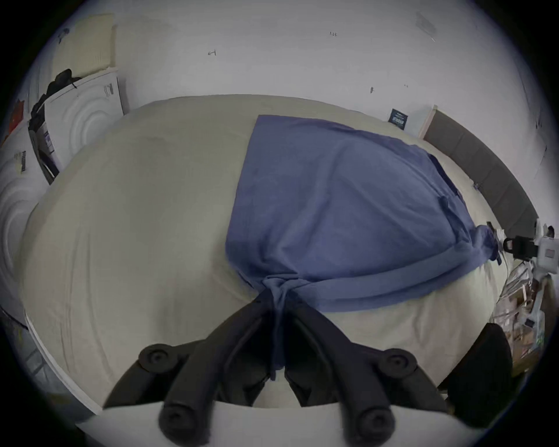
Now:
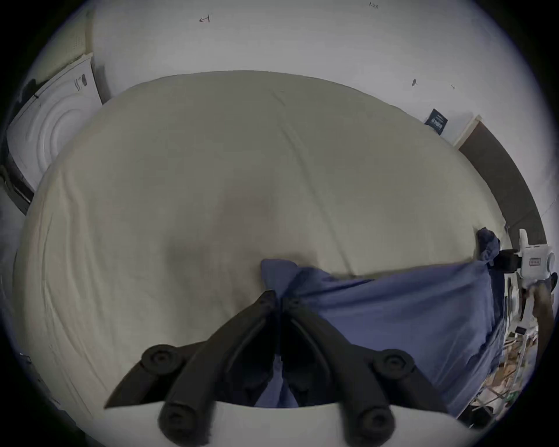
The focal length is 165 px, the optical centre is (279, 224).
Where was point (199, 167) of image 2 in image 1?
[238, 126]
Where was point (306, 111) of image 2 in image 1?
[288, 112]
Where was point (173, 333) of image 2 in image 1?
[232, 165]
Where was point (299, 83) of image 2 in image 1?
[283, 100]
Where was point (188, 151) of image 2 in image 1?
[229, 123]
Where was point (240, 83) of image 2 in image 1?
[245, 101]
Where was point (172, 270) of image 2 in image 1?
[232, 148]
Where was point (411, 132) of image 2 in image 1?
[366, 123]
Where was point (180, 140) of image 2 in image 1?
[222, 120]
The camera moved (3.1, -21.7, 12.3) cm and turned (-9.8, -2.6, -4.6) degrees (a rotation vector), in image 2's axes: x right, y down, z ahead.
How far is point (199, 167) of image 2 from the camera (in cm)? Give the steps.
Same point in image 1: (238, 126)
Lens distortion: too large to triangulate
Estimated depth ≈ 16.5 cm
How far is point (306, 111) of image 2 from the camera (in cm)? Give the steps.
Same point in image 1: (288, 112)
Lens distortion: too large to triangulate
Estimated depth ≈ 26.6 cm
